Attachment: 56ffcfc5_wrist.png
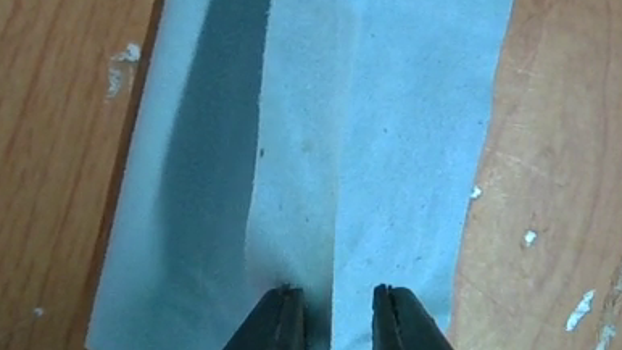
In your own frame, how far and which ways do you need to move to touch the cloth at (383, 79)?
Right by 0.9 centimeters; up by 2.1 centimeters; forward by 4.7 centimeters.
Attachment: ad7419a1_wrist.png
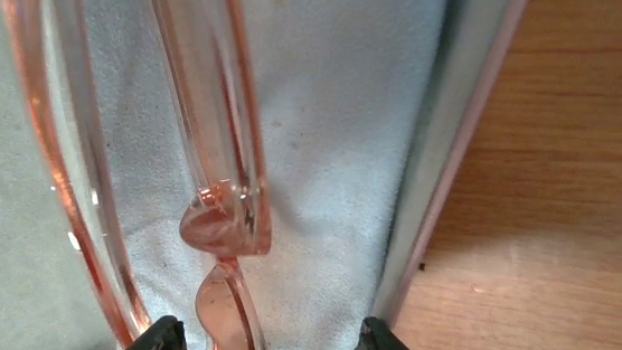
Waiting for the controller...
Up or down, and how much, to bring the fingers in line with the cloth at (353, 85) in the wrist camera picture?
Up by 5.2 centimeters.
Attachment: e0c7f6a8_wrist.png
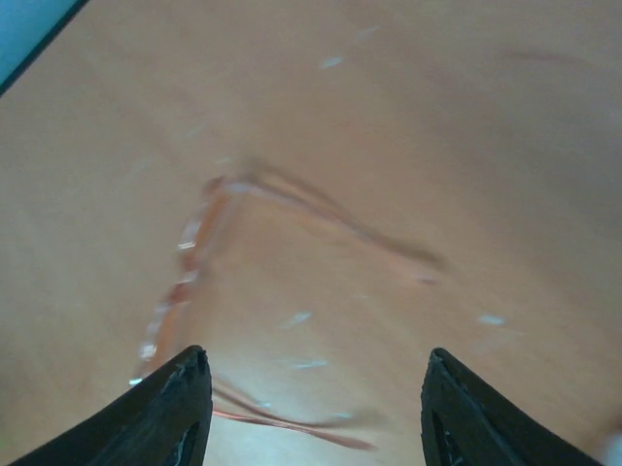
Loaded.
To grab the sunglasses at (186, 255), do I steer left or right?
Left.
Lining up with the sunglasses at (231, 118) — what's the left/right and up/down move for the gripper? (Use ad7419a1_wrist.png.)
Left by 0.8 centimeters; up by 4.4 centimeters.
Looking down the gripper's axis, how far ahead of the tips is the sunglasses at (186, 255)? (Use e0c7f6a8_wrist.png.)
17.1 centimeters.
